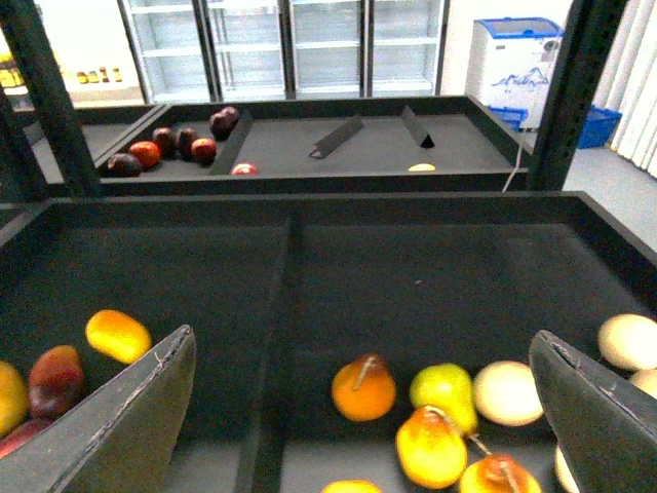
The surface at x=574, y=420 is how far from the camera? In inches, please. Approximately 3.3 in.
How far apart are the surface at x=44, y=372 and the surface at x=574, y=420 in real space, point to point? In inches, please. Close to 25.2 in.
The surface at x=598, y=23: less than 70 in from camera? Yes.
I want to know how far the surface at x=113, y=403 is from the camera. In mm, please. The surface at x=113, y=403 sits about 71 mm away.
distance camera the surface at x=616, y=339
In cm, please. It's about 56.4 cm away.
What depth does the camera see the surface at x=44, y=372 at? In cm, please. About 54.1 cm from the camera.
